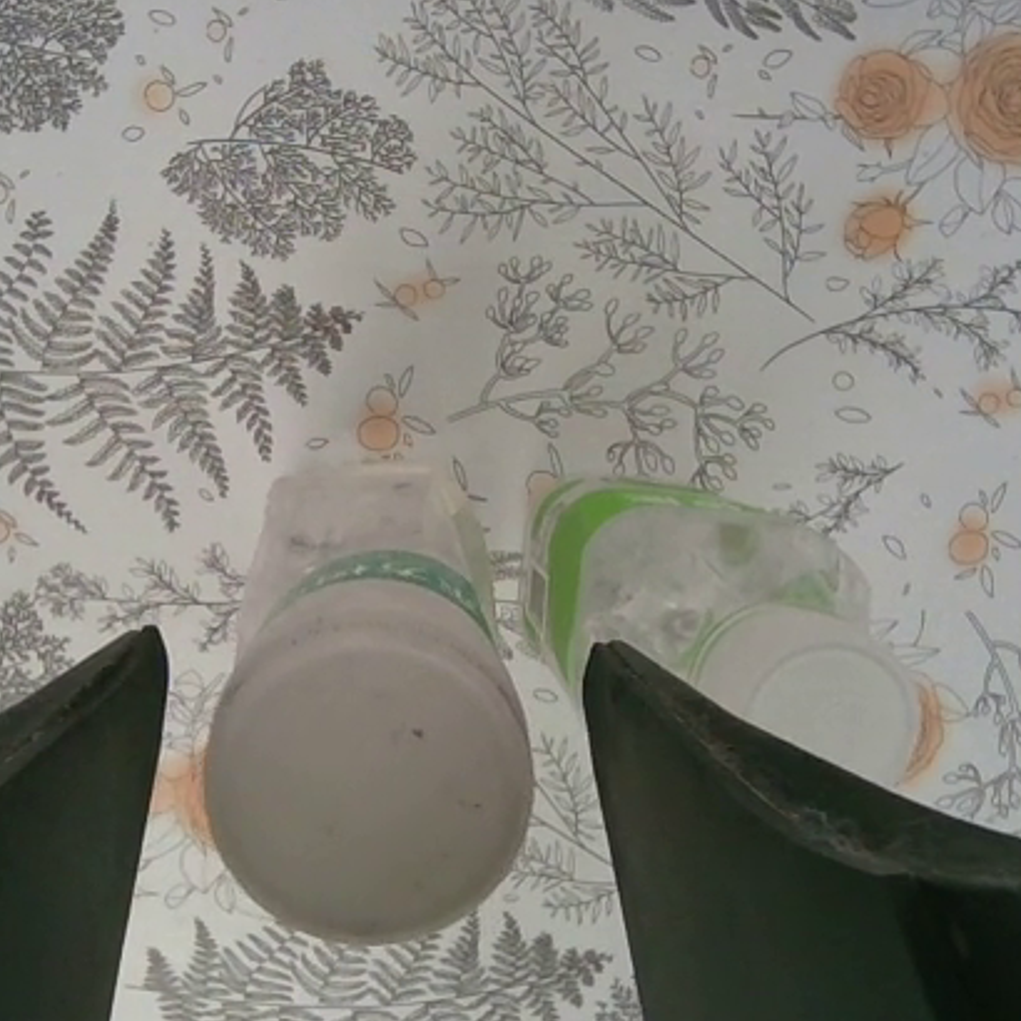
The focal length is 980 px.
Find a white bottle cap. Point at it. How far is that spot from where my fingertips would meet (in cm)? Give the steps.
Where the fingertips would meet: at (374, 655), depth ≈ 14.9 cm
White bottle cap: at (367, 758), depth ≈ 12.3 cm
Ahead = object depth − fingertip depth = 12.3 − 14.9 = -2.6 cm
Right of the fingertips ≈ -0.1 cm
Down from the fingertips ≈ 1.0 cm
Total distance = √(ahead² + right² + down²) = √((-2.6)² + (-0.1)² + 1.0²) = 2.8 cm
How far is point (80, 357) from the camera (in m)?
0.306
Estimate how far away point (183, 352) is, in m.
0.306
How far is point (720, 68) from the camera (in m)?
0.298
